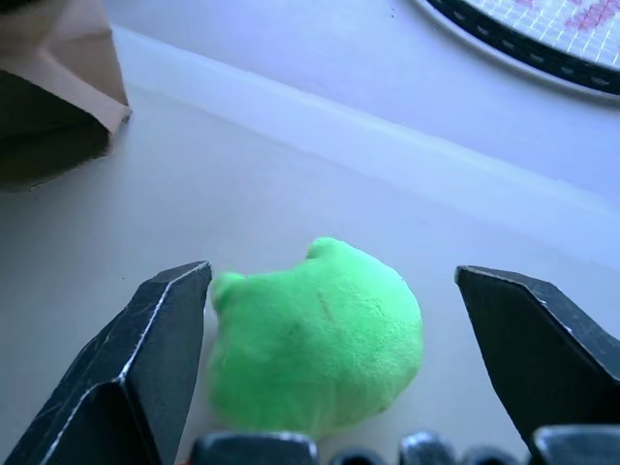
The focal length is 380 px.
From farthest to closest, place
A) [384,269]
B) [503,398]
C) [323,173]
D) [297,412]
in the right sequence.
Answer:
[323,173], [384,269], [297,412], [503,398]

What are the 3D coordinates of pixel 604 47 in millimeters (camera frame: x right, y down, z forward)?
(246, -152, 311)

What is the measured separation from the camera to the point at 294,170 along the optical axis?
0.774 feet

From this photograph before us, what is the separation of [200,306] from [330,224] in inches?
5.16

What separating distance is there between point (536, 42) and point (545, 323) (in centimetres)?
33.0

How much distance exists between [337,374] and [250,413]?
0.101 feet

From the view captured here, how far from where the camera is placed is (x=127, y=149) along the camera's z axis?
22.8 cm

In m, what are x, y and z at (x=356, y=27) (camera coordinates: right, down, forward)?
(0.041, -0.166, 0.307)

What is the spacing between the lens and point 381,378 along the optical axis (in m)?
0.131

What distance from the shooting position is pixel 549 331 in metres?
0.068

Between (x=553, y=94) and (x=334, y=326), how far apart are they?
10.99 inches

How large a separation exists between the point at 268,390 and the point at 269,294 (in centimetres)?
3.3

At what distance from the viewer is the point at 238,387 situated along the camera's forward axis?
12.4cm

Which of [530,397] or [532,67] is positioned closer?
[530,397]

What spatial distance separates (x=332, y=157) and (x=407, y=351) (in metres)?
0.141

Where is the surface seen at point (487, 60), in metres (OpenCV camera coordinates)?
(0.144, -0.136, 0.300)

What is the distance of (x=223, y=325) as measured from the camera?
13.8 centimetres

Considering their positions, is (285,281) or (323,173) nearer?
(285,281)

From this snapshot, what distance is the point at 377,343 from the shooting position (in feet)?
0.436

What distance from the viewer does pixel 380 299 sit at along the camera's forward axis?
142 mm

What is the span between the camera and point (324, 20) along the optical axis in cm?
30.7

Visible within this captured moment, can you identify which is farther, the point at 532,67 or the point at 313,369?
the point at 532,67

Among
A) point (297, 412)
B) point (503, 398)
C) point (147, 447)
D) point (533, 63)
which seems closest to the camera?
point (147, 447)
